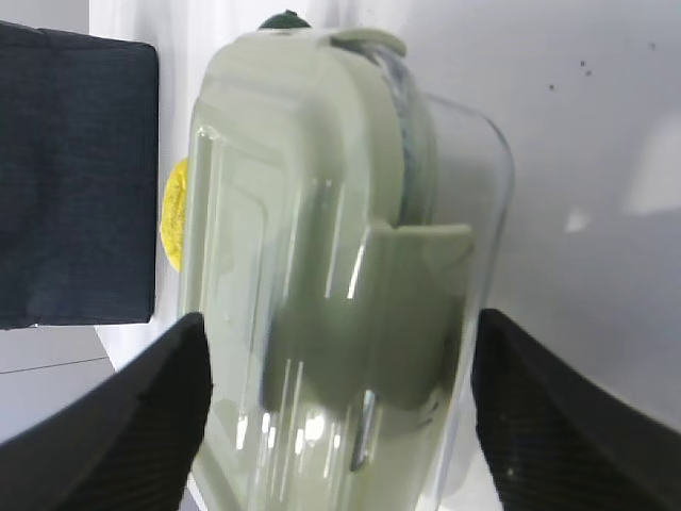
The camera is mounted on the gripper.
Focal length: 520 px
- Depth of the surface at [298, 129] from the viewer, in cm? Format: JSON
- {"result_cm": 10.1}
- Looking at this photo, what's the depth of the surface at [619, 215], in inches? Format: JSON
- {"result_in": 4.4}
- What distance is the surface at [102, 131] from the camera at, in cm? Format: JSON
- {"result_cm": 40.1}
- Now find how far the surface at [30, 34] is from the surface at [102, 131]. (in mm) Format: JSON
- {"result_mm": 88}
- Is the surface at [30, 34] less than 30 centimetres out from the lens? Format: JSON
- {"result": false}
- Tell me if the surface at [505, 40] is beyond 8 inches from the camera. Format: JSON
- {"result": false}
